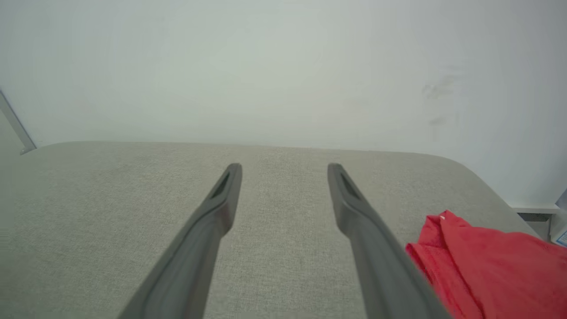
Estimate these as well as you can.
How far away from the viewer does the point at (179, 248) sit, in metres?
The depth is 0.068 metres.

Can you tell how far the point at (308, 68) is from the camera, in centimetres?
Depth: 57.3 centimetres.

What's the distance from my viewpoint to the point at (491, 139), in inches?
23.8 inches.

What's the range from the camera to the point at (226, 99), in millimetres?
The depth is 642 millimetres.

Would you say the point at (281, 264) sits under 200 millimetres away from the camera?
no

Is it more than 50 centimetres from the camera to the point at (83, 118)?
yes

